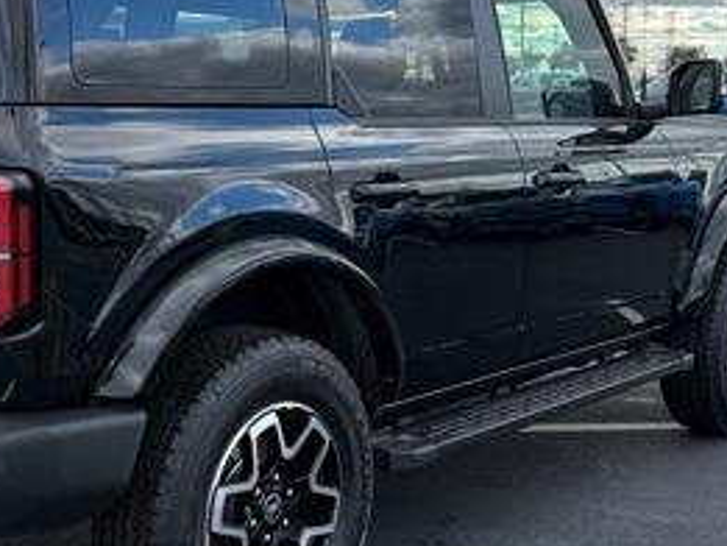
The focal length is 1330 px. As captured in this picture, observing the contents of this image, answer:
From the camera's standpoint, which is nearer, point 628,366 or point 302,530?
point 302,530

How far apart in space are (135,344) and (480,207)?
4.82ft

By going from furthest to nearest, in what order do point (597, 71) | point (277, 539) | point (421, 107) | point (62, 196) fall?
point (597, 71) → point (421, 107) → point (277, 539) → point (62, 196)

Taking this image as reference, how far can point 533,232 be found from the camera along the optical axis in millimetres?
4376

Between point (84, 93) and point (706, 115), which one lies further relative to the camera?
point (706, 115)

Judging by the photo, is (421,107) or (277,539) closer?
(277,539)

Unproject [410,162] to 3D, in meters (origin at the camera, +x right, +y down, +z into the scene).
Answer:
(0.13, -0.31, 3.82)

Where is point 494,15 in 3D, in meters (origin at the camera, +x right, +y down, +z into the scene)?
(0.43, -0.86, 4.49)

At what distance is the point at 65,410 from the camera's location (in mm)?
2884

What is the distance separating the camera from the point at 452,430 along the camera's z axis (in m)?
3.99

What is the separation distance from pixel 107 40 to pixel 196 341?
0.76 meters

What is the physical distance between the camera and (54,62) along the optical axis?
2938 mm

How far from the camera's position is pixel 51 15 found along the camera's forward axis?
9.68 feet

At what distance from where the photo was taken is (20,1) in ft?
9.51

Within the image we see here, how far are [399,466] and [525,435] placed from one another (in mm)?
2110

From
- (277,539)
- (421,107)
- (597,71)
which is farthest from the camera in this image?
(597,71)

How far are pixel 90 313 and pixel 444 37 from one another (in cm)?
180

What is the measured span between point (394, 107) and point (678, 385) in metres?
2.26

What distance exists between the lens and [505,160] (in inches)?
167

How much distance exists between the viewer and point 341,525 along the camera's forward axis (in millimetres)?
3551

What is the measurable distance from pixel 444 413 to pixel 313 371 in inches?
37.9

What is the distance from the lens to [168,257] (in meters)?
3.05

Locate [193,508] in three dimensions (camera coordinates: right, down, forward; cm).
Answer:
(-39, 54, 305)
